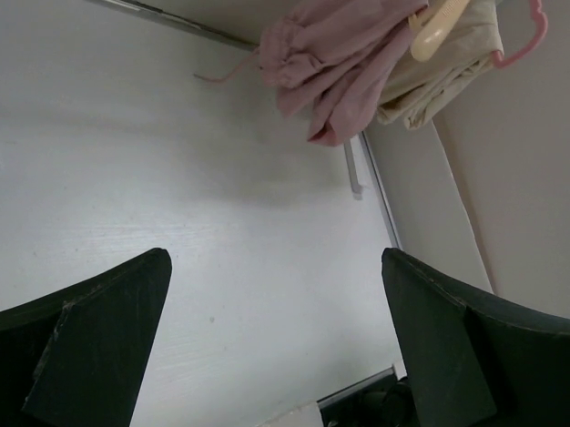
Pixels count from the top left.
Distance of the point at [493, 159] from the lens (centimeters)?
It's about 76.4 centimeters away.
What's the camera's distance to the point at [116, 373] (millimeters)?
Somewhere near 104 millimeters.
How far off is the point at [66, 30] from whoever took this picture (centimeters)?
I'd estimate 54.0 centimeters.
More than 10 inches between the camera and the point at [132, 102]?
Yes
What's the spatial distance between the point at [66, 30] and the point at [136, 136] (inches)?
Close to 7.5 inches.
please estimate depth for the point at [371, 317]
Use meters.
0.710 meters from the camera.
